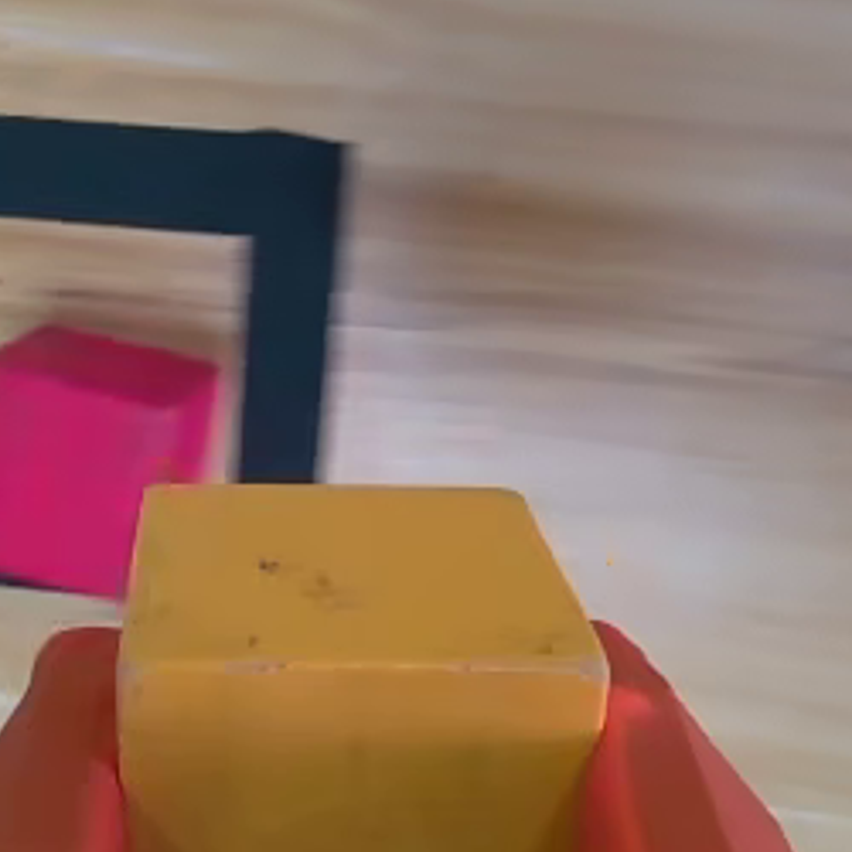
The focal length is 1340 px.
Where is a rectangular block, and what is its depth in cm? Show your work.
Location: (359, 666)
Opposite edges: (120, 739), (594, 739)
Apparent size = 594 - 120 = 474 px
Actual size ~ 4.2 cm
Distance = focal length * actual size / apparent size = 1340 * 4.2 / 474 = 11.9 cm
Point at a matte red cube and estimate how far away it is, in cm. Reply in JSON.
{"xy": [86, 420], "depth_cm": 24.2}
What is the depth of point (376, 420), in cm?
27.5
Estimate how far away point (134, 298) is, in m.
0.274
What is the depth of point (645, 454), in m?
0.268
